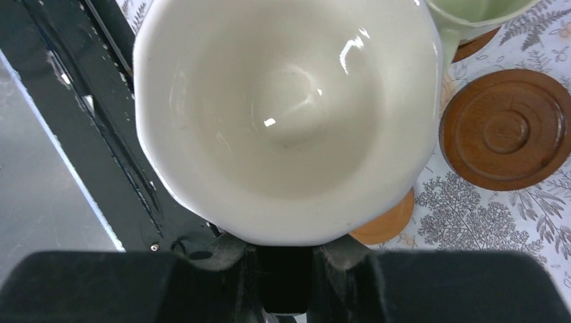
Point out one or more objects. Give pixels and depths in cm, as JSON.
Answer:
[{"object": "white bowl", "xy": [289, 114], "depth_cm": 9.6}]

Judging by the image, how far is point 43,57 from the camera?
336 mm

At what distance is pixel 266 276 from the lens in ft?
0.322

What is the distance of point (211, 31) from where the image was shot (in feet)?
0.257

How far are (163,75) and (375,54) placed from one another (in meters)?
0.058

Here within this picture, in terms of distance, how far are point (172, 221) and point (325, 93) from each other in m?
0.304

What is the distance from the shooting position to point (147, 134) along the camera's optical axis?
0.250 feet

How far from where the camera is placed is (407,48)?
0.076m

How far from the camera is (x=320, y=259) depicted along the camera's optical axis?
7.9cm

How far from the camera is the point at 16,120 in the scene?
35.6cm

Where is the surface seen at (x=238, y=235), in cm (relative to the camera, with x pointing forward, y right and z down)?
(8.3, -1.4, 2.0)

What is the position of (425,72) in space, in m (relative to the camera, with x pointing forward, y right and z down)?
(0.075, 0.036, -0.024)

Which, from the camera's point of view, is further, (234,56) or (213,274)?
(234,56)

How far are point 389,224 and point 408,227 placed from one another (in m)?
0.021

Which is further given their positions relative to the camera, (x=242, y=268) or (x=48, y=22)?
(x=48, y=22)

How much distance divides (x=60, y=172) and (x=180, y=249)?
0.179 meters

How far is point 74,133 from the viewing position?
345mm

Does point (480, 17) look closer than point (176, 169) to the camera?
No
